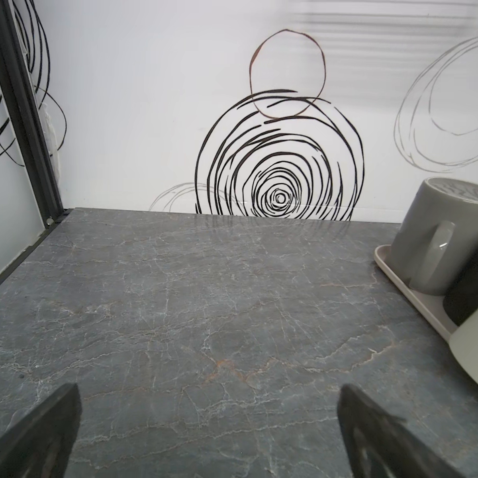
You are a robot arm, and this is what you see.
(1) Swiping the handle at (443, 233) toward the gripper: left or right, from the camera's view?
[A] left
[B] right
Solution: [A] left
(2) Measuring the handle's sideways offset from the gripper along the camera's right-to-left axis, is it negative or positive?
[A] positive
[B] negative
Solution: [B] negative
